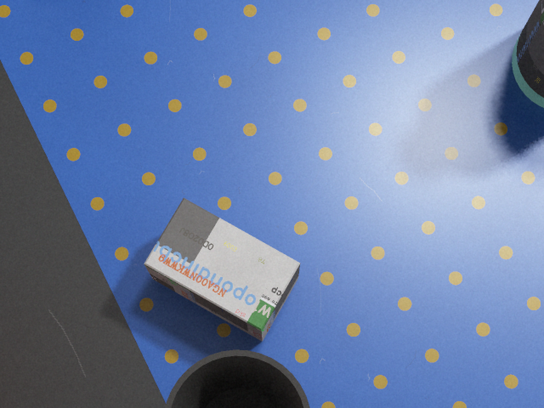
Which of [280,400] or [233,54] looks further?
[233,54]

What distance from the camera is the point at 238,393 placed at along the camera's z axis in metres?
0.708

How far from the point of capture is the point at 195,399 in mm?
677

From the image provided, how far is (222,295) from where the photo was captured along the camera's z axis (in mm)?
668

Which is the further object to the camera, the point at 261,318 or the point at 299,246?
the point at 299,246

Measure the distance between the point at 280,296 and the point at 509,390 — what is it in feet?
0.474

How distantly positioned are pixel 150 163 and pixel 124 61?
63 millimetres

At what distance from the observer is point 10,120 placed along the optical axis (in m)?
0.745

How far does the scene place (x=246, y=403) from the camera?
2.321 ft

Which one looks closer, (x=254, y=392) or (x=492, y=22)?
(x=254, y=392)

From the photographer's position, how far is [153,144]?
742mm

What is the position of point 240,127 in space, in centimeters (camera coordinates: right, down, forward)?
(-1.8, -4.4, 74.4)

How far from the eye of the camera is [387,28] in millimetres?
756

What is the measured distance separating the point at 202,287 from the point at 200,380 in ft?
0.156

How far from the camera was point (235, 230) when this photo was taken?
675 millimetres

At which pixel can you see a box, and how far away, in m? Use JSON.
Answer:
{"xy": [223, 269], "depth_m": 0.671}

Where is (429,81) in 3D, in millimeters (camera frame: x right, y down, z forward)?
(91, -71, 749)

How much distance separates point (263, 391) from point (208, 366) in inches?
2.47
